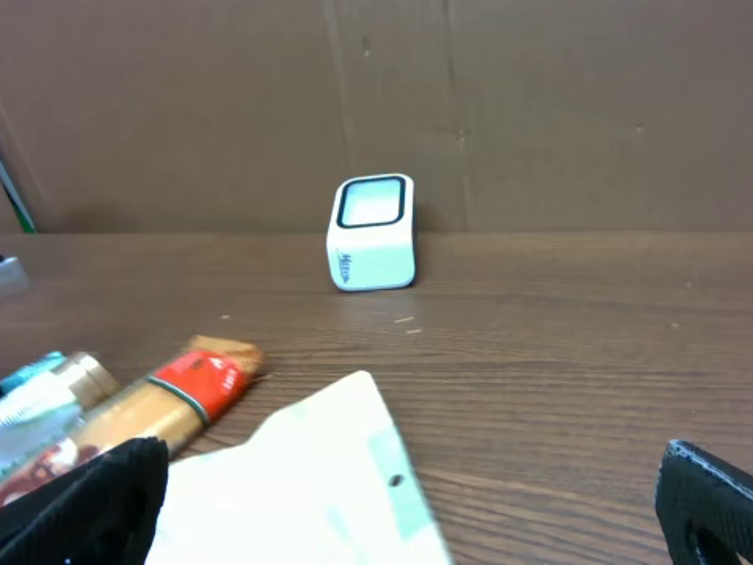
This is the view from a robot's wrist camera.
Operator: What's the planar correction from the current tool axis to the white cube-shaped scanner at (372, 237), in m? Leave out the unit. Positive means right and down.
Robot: (-0.039, 0.104)
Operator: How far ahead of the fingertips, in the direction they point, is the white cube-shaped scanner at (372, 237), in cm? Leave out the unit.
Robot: 41.6
